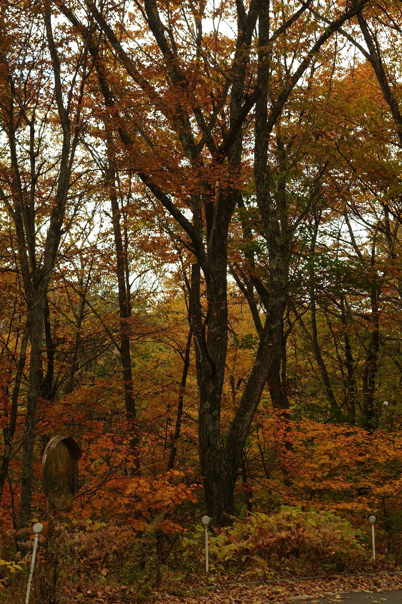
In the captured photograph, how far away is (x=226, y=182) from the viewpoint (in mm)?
14435

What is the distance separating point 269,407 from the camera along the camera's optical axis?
20371 millimetres

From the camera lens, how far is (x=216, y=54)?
1759cm

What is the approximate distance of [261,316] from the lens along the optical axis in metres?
30.8

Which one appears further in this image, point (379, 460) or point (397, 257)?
point (397, 257)

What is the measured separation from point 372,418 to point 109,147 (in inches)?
583

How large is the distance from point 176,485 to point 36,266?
6.61m

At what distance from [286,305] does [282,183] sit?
330cm

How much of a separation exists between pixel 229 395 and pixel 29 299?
10886mm

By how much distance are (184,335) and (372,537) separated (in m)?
9.00

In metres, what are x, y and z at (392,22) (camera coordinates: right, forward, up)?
(5.91, 22.25, 8.60)

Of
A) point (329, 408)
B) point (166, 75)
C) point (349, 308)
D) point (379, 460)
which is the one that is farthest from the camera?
point (349, 308)

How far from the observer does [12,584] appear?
993 centimetres

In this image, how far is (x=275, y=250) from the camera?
1551 centimetres

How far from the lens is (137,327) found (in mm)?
19322

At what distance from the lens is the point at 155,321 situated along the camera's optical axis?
79.8ft

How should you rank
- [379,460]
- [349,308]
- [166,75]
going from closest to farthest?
[166,75] → [379,460] → [349,308]

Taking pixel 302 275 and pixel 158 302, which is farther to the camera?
pixel 158 302

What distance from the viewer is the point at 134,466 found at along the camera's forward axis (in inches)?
698

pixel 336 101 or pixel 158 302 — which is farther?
pixel 158 302

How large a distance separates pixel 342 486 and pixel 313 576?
485cm

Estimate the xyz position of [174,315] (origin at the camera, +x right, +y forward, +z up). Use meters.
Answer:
(-0.92, 23.40, -0.48)

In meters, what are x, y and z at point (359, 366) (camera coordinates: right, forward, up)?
(6.37, 27.56, -2.62)
